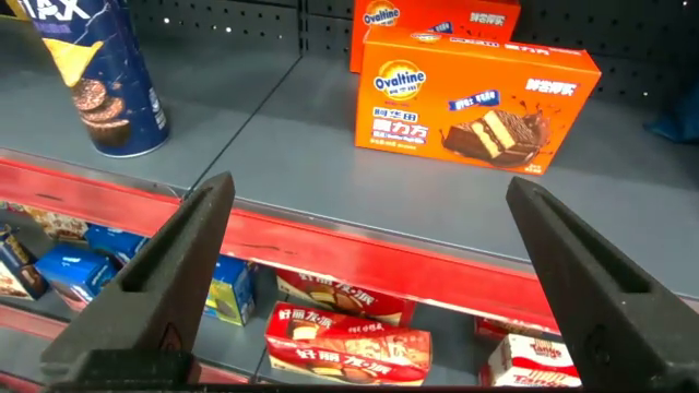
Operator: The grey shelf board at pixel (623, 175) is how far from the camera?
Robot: It's 31.7 cm away.
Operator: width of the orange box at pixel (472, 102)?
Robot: roughly 9.9 cm
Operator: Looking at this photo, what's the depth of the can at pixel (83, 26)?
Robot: About 24.3 cm from the camera.
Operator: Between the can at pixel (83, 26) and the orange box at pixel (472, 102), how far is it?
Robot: Around 28.3 cm.
